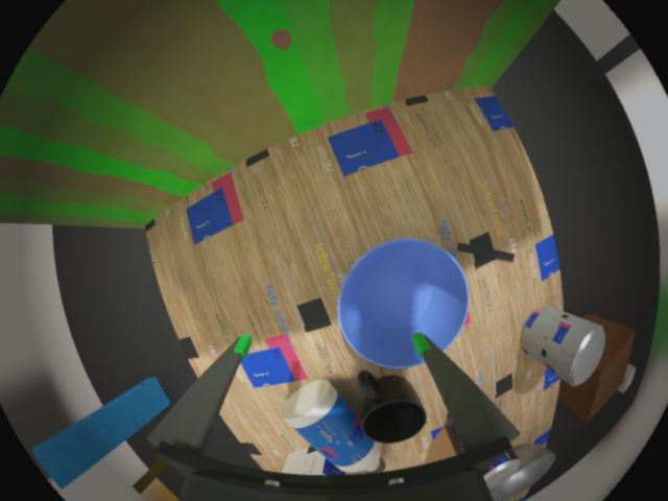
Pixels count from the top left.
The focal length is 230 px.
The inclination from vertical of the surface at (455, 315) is 7 degrees.
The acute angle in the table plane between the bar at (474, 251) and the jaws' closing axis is 10 degrees.
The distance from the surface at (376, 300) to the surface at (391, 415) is 163 millimeters.
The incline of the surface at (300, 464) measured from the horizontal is 90 degrees.
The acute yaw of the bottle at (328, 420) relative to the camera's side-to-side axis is 56 degrees.
